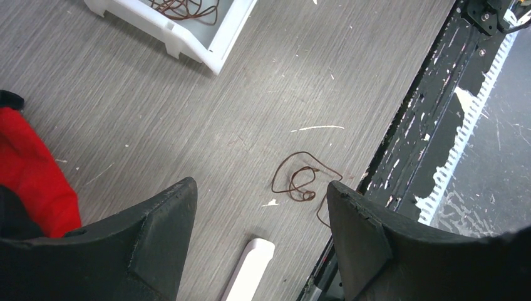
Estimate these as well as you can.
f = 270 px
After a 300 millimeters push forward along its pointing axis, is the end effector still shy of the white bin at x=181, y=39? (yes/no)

no

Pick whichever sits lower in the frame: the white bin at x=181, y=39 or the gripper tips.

the gripper tips

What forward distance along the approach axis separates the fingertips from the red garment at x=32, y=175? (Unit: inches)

2.9 inches

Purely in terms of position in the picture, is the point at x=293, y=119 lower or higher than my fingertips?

higher

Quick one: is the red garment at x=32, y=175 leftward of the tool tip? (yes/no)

yes

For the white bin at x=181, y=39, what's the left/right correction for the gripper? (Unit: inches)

3.0 inches to the left

